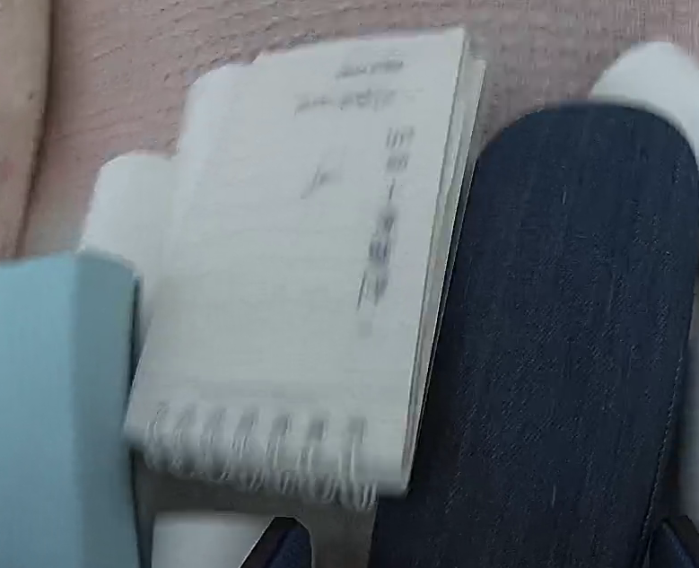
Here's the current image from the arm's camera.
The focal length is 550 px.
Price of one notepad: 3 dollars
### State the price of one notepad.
One notepad costs 3 dollars.

### Let me know the depth of pixel (92, 158). Answer in a sentence.
It's 27.2 cm away.

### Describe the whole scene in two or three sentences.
A spiral-bound notepad with handwriting on its page lies between a light blue object and a dark navy fabric item with a rounded end. White objects are partly visible behind and around them, and a pinkish surface fills the background. The picture is slightly blurred.

### closer to camera: pixel (298, 169) or the navy case at (546, 397)? Answer in a sentence.
That's the navy case at (546, 397).

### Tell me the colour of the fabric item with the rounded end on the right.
Dark navy blue.

### Between pixel (53, 70) and pixel (281, 390), which is nearer the lens? Tell me briefly.
Going with pixel (281, 390).

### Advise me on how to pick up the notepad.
Grip it gently without bending the pages.

